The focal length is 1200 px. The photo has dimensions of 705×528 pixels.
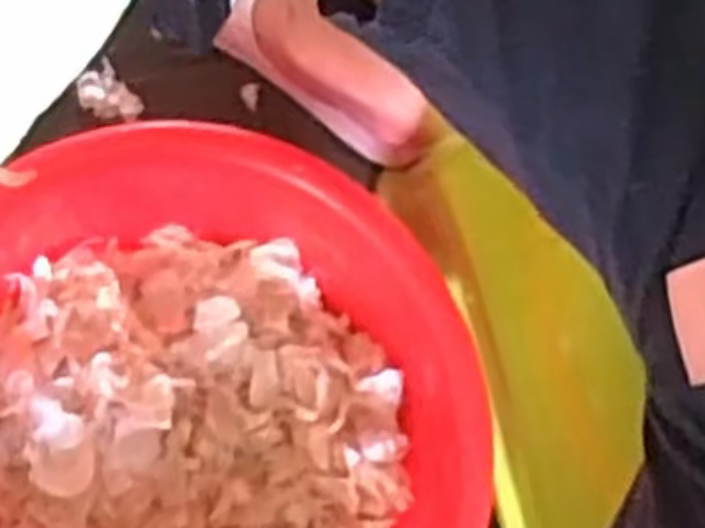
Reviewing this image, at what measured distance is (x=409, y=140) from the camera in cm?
78.6

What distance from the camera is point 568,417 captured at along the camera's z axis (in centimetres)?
73.6

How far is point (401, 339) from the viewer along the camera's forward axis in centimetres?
76.2

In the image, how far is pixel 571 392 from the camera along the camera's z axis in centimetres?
73.8

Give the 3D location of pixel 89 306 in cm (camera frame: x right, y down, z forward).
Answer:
(-16.4, 2.7, 73.7)

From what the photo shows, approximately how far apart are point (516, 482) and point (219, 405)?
0.184 metres

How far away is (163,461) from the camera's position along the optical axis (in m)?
0.735

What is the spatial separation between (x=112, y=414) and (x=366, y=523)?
16.5 centimetres

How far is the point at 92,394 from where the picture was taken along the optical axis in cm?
71.9

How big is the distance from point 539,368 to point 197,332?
207 millimetres

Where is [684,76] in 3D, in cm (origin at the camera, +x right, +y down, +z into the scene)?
(10.9, -6.3, 42.0)

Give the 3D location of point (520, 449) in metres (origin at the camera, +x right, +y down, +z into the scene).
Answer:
(0.095, 0.107, 0.722)

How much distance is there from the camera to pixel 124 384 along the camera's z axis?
2.364 feet

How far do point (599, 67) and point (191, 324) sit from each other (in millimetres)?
391

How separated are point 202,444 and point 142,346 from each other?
0.076m

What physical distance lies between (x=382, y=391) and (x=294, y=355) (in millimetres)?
64

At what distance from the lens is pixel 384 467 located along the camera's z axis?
0.712 metres

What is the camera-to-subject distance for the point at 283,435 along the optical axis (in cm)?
75.2
